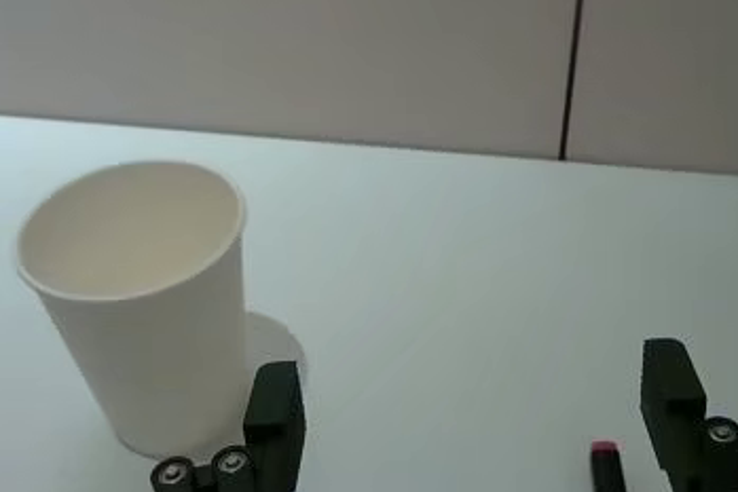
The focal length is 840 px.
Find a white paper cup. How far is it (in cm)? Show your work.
Position in the image: (140, 300)
Edge pixels: (74, 358), (241, 260)
Span in pixels = sqrt((241 - 74)^2 + (358 - 260)^2) = 194 px
Real span: about 7.7 cm
Depth = focal length * real span / span in pixels = 840 * 7.7 / 194 = 33.3 cm
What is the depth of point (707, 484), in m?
0.139
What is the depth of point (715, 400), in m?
0.429
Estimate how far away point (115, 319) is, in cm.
30.8
